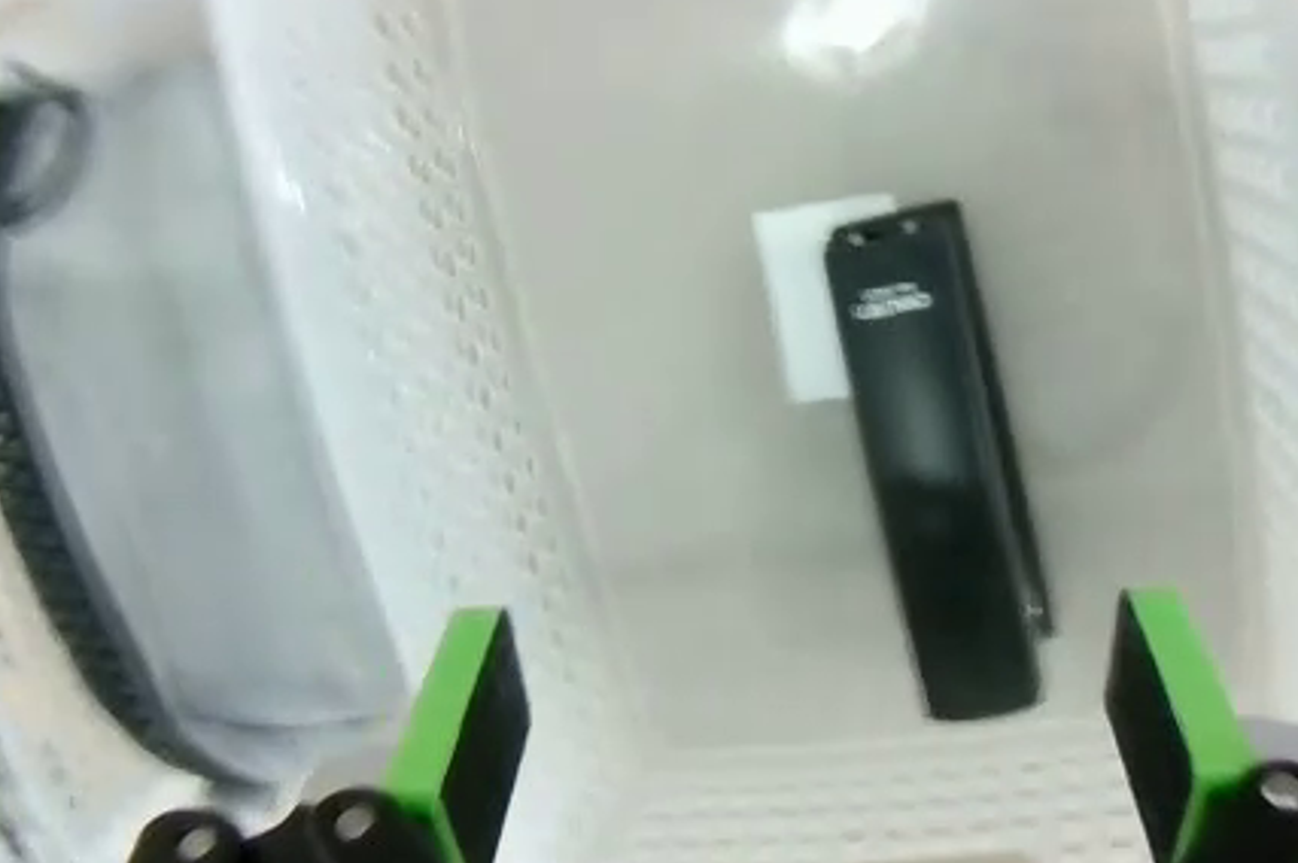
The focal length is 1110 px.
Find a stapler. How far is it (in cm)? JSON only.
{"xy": [937, 457], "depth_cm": 23.6}
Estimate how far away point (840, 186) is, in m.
0.27
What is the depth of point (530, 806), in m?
0.26
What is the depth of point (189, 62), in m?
0.29
